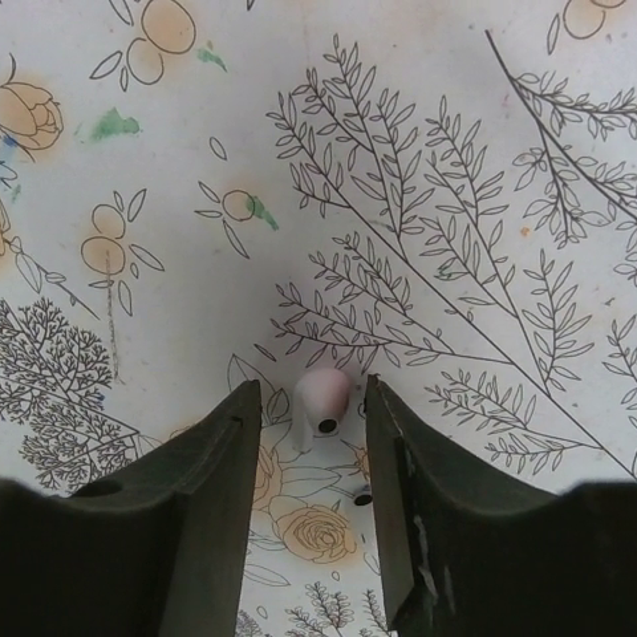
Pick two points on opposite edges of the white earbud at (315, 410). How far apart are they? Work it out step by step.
Real size: about 1.7 cm
Opposite edges: (292, 410), (347, 410)
Apparent size = 347 - 292 = 55 px
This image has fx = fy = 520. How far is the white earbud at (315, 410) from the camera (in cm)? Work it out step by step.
Depth = focal length * real size / apparent size = 520 * 1.7 / 55 = 16.1 cm
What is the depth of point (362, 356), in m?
0.148
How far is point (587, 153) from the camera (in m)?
0.119
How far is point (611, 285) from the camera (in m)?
0.131
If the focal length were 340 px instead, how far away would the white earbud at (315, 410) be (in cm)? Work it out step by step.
Depth = focal length * real size / apparent size = 340 * 1.7 / 55 = 10.5 cm
